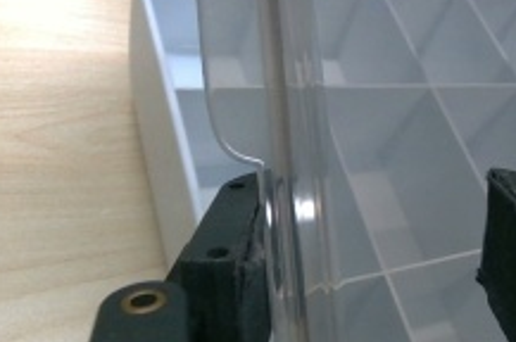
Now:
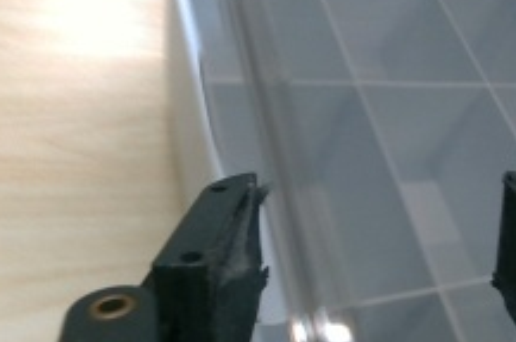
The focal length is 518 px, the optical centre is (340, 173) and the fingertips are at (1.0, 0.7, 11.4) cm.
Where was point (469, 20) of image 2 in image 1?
[415, 25]
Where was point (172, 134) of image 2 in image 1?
[137, 127]
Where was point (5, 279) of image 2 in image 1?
out of view
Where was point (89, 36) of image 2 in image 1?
[48, 30]
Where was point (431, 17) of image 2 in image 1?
[382, 24]
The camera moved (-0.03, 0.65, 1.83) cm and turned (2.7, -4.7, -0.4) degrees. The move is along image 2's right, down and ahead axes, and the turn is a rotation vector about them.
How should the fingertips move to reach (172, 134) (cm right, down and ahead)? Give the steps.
Match in image 1: (137, 127)
Lens distortion: small
Without the rotation = (137, 127) rotated by (-2.7, 4.7, 0.4) degrees = (185, 151)
Shift in y = 151 - 134 = 17 px
Pixels from centre = 151 - 173 = -22 px
Depth = (focal length * move down - pixels from centre * move ahead) / shift = (518 * 0.65 - (-22) * 1.83) / 17 = (336.7 - (-40.26)) / 17 = 376.96 / 17 = 22.2 cm
Right of the camera = (x - centre x) * depth / focal length = (172 - 340) * 22.2 / 518 = -7.2 cm
Down from the camera = (y - centre y) * depth / focal length = (134 - 173) * 22.2 / 518 = -1.7 cm
Offset = (right, down, depth) - fingertips = (-7.2, -1.7, 22.2) - (1.0, 0.7, 11.4) = (-8.2, -2.4, 10.8) cm
Between the fingers? no
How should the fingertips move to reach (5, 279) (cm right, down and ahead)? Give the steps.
Match in image 1: out of view, so can't triangulate
Estimated depth: about 16.7 cm
Right of the camera = (x - centre x) * depth / focal length = (5 - 340) * 16.7 / 518 = -10.8 cm
Down from the camera = (y - centre y) * depth / focal length = (279 - 173) * 16.7 / 518 = 3.4 cm
Offset = (right, down, depth) - fingertips = (-10.8, 3.4, 16.7) - (1.0, 0.7, 11.4) = (-11.8, 2.7, 5.3) cm
Between the fingers? no
